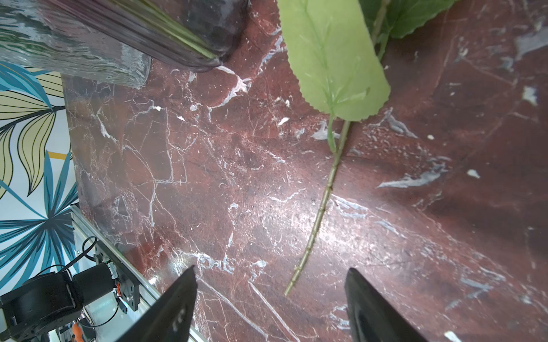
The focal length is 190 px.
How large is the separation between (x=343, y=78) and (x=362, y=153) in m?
0.054

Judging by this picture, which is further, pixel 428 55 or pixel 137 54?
pixel 137 54

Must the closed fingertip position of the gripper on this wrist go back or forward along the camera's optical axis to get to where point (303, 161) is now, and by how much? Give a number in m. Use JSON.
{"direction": "forward", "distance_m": 0.066}

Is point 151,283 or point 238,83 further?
point 151,283

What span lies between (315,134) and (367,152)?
40 millimetres

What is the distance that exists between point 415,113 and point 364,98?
37 millimetres

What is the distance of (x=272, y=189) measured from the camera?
0.599 feet

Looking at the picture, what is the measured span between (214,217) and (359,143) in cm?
17.8

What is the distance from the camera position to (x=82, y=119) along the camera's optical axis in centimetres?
42.8

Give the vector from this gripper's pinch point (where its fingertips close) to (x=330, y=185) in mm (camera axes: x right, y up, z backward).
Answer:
(48, 38, -56)

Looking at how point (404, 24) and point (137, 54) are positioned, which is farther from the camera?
point (137, 54)

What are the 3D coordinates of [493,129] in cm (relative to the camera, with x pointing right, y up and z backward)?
(11.8, 1.9, -10.1)

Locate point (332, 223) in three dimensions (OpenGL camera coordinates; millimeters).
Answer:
(52, -42, -156)

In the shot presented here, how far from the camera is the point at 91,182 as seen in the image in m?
0.458

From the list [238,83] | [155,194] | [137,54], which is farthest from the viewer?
[155,194]

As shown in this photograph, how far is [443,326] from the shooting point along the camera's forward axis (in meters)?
0.126

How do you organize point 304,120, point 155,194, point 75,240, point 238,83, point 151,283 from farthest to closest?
point 75,240, point 151,283, point 155,194, point 238,83, point 304,120

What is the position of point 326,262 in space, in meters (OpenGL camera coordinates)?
(0.049, -0.075, -0.164)

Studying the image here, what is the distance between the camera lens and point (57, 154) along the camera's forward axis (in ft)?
1.789

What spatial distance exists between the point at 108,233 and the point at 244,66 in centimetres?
50.3

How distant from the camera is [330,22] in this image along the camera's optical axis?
8.4 centimetres

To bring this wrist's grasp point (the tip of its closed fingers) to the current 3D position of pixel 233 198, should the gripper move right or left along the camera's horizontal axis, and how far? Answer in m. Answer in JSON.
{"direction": "left", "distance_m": 0.041}

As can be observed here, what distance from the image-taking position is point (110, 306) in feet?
1.669

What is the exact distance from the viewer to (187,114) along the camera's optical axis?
9.13 inches

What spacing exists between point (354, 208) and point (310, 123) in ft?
0.229

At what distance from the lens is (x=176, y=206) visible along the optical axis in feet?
0.903

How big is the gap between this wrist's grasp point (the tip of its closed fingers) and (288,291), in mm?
114
